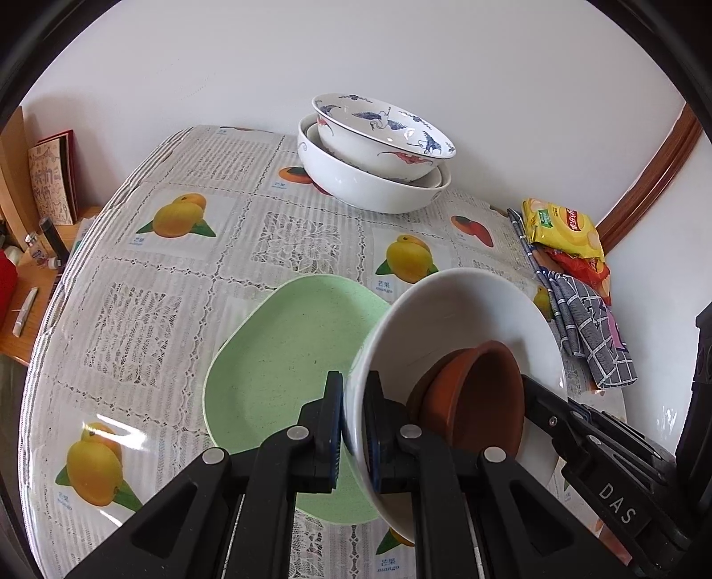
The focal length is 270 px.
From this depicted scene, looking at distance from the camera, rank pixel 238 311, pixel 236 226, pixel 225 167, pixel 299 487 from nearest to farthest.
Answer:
1. pixel 299 487
2. pixel 238 311
3. pixel 236 226
4. pixel 225 167

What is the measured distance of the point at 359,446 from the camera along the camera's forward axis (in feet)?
0.245

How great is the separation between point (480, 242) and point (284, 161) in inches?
11.84

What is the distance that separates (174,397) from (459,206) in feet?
1.480

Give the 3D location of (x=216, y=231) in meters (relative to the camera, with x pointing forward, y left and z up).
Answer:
(0.230, 0.128, 0.074)

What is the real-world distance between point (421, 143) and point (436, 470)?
383 mm

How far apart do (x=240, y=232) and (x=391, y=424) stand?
22.6 centimetres

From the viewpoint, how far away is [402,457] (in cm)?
7.0

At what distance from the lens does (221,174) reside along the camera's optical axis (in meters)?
0.273

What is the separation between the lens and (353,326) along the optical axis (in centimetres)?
20.2

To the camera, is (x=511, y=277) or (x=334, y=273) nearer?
(x=334, y=273)

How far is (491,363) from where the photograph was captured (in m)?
0.118

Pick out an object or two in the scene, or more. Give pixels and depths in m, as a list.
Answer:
- glazed white ceramic bowl (444, 320): 0.129 m

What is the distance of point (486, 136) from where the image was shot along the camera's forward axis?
0.365 metres

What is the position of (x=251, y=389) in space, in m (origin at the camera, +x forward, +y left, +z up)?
(0.159, 0.063, -0.050)

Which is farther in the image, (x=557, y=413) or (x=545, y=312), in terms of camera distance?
(x=545, y=312)

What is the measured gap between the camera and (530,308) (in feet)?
0.400

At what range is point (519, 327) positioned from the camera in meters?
0.128
